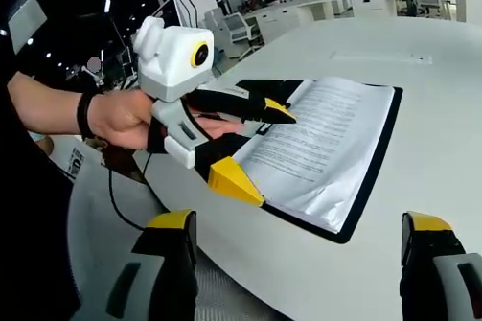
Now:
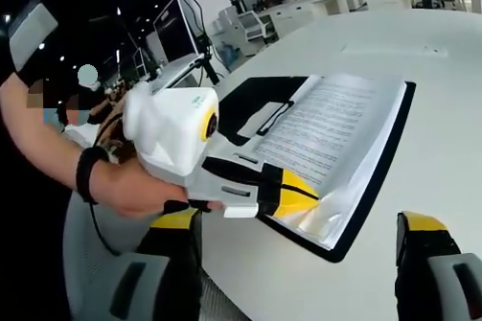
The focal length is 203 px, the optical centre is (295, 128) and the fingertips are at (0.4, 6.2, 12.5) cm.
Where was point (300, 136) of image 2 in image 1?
[299, 132]
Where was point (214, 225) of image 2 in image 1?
[218, 215]
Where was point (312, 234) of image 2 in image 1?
[320, 217]
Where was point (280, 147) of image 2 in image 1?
[281, 142]
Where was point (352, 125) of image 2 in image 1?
[346, 123]
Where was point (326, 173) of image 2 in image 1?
[326, 164]
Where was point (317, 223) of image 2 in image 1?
[324, 208]
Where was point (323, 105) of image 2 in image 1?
[318, 105]
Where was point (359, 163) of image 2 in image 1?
[356, 156]
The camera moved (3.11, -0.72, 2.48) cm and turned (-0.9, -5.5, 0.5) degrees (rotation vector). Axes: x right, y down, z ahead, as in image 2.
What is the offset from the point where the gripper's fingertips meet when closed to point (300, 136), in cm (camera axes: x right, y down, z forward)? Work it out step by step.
Match in image 1: (299, 132)
Lens distortion: small
Corrected for the turn = (299, 132) rotated by (0.9, 5.5, -0.5) degrees = (319, 129)
Parallax in x = 319 - 300 = 19 px
Pixels from centre = 319 - 295 = 24 px
Depth = (focal length * move right - pixels from centre * move ahead) / parallax = (203 * 3.11 - 24 * 2.48) / 19 = (631.33 - 59.52) / 19 = 571.81 / 19 = 30.1 cm
Right of the camera = (x - centre x) * depth / focal length = (300 - 295) * 30.1 / 203 = 0.7 cm
Down from the camera = (y - centre y) * depth / focal length = (136 - 128) * 30.1 / 203 = 1.2 cm
From the fingertips = (right, down, depth) - fingertips = (0.7, 1.2, 30.1) - (0.4, 6.2, 12.5) = (0.3, -5.0, 17.6) cm
Would the fingertips close on that exact spot? no
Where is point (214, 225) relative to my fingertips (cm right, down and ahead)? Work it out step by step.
Match in image 1: (218, 215)
Lens distortion: too large to triangulate
Depth by eye ~ 23.6 cm
Right of the camera ~ -11.0 cm
Down from the camera ~ 13.2 cm
From the fingertips = (right, down, depth) - fingertips = (-11.0, 13.2, 23.6) - (0.4, 6.2, 12.5) = (-11.4, 7.0, 11.1) cm
Would the fingertips close on that exact spot? no
